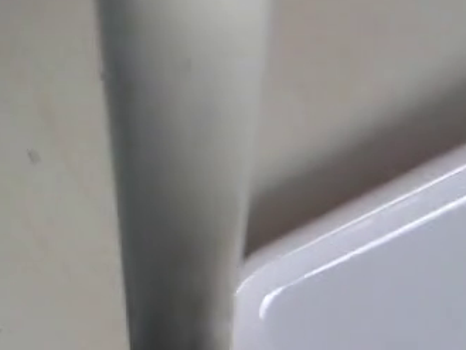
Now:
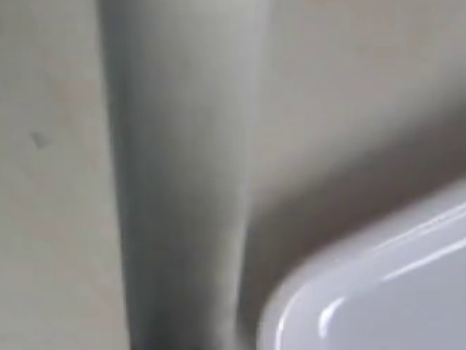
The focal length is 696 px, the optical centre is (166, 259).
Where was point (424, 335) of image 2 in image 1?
[354, 323]
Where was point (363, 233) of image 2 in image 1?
[300, 230]
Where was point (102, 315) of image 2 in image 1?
[69, 305]
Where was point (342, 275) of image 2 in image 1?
[282, 268]
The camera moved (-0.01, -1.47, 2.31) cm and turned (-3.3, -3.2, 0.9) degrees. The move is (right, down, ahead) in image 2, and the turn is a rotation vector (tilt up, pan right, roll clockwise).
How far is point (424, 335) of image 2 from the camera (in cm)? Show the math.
In image 1: (354, 323)
Lens distortion: small
With the camera's turn undone = (354, 323) rotated by (3.3, 3.2, -0.9) degrees = (396, 280)
Shift in y = 280 − 335 = -55 px
Pixels from centre = 280 − 259 = 21 px
Depth = (focal length × move down − pixels from centre × move ahead) ÷ shift = (696 × (-1.47) − 21 × 2.31) ÷ (-55) = (-1023.12 − 48.51) ÷ (-55) = -1071.63 ÷ (-55) = 19.5 cm
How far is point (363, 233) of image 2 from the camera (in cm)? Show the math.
In image 1: (300, 230)
Lens distortion: small
With the camera's turn undone = (300, 230) rotated by (3.3, 3.2, -0.9) degrees = (341, 187)
Shift in y = 187 − 233 = -46 px
Pixels from centre = 187 − 259 = -72 px
Depth = (focal length × move down − pixels from centre × move ahead) ÷ shift = (696 × (-1.47) − (-72) × 2.31) ÷ (-46) = (-1023.12 − (-166.32)) ÷ (-46) = -856.8 ÷ (-46) = 18.6 cm
